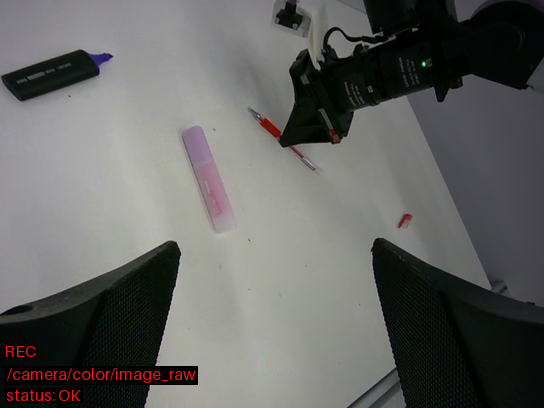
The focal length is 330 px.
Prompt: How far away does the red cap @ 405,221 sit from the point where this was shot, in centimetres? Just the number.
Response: 57.4

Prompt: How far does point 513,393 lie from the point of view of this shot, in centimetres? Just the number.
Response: 6.4

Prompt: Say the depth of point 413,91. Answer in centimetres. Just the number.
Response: 33.0

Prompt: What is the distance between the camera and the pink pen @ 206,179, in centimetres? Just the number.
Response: 34.6

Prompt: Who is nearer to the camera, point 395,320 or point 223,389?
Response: point 395,320

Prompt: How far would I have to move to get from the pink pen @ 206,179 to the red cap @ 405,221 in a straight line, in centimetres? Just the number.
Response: 37.7

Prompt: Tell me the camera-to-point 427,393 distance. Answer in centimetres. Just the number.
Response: 9.6

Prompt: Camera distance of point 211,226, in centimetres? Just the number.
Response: 34.5

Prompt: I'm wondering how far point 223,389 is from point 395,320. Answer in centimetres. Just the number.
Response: 23.1

